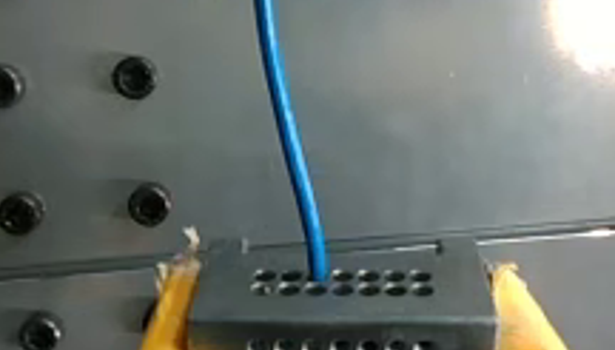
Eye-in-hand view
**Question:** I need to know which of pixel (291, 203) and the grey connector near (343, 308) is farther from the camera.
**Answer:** pixel (291, 203)

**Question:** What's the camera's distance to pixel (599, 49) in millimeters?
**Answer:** 201

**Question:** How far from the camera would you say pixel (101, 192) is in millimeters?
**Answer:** 206

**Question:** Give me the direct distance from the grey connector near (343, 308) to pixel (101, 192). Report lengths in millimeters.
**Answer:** 110

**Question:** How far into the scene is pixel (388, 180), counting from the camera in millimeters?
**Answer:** 207

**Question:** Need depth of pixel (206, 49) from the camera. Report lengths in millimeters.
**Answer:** 199

